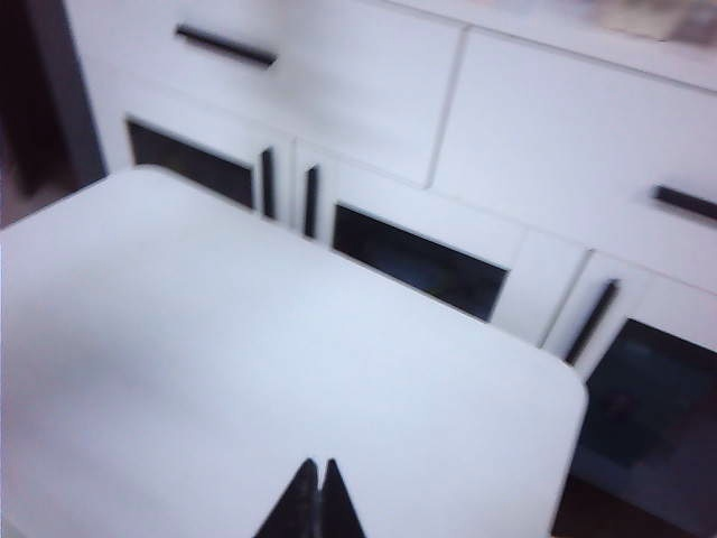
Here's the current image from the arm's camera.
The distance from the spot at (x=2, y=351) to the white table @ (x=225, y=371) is 230 mm.
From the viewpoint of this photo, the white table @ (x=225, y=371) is 539 mm away.
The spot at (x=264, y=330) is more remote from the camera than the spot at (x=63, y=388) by 82 mm.
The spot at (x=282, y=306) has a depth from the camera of 617 mm.
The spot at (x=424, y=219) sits 657 mm from the camera.
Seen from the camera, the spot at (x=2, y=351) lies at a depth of 529 mm.
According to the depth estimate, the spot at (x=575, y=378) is 581 mm from the camera.
